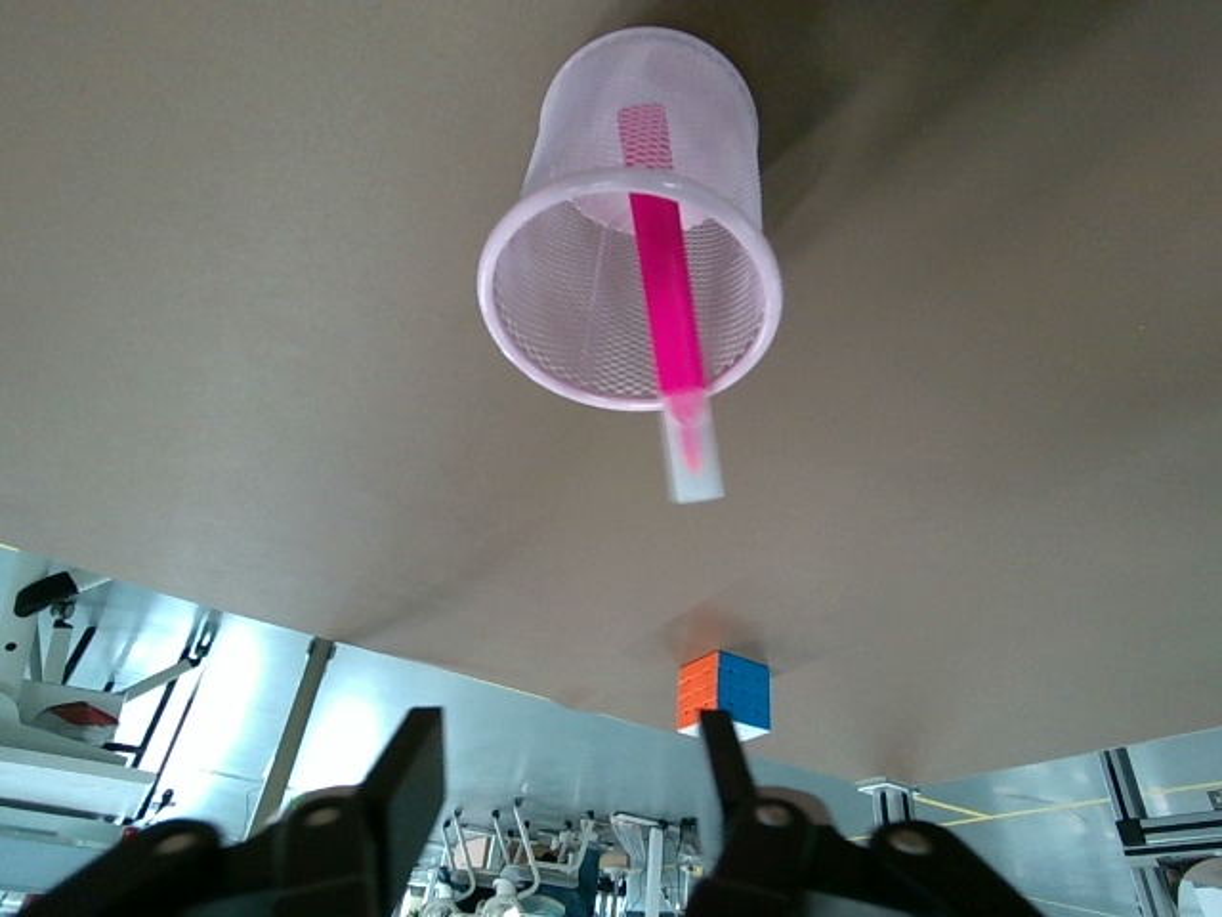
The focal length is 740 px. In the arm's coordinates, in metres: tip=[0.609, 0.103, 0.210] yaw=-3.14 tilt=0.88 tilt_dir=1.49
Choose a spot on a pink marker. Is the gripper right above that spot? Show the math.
Pink marker: pixel (673, 331)
Where the gripper would land: (637, 176)
Offset right in the picture ~ 0.017 m
Offset up in the picture ~ 0.003 m
Picture right, in the arm's axes = (cos(yaw), sin(yaw)) = (cos(-3.14), sin(-3.14)) = (-1.000, -0.002)
Picture up, in the arm's axes = (-sin(yaw), cos(yaw)) = (0.002, -1.000)
Move = offset right * picture right + offset up * picture up = 0.017 * (-1.000, -0.002) + 0.003 * (0.002, -1.000) = (-0.017, -0.003) m
Goal = tip + move = (0.609, 0.103) + (-0.017, -0.003) = (0.592, 0.100) m
Distance to move = sqrt((-0.017)**2 + (-0.003)**2) = 0.017 m
Lined up (within 0.02 m)? 0.017 < 0.02, so yes
